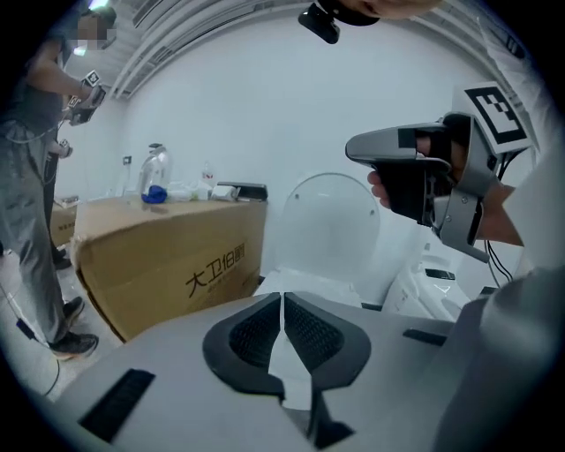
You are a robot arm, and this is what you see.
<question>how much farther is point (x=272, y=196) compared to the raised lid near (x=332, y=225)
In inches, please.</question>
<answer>Around 13.4 inches, I think.</answer>
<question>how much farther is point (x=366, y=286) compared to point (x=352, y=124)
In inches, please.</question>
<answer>Around 7.4 inches, I think.</answer>
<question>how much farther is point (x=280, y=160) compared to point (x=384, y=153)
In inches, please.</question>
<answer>Around 25.1 inches, I think.</answer>
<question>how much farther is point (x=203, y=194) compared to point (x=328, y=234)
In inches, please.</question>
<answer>Around 4.6 inches, I think.</answer>
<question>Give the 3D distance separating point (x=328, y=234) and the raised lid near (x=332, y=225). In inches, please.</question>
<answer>They're about 1.4 inches apart.</answer>
